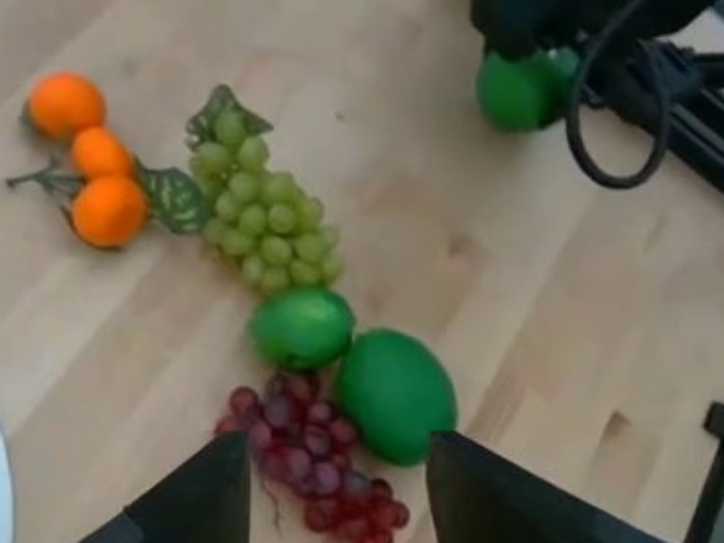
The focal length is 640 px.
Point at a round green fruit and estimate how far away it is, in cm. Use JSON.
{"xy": [394, 384], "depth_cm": 36.7}
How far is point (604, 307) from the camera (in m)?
0.491
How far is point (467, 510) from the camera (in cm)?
8.7
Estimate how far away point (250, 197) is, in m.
0.381
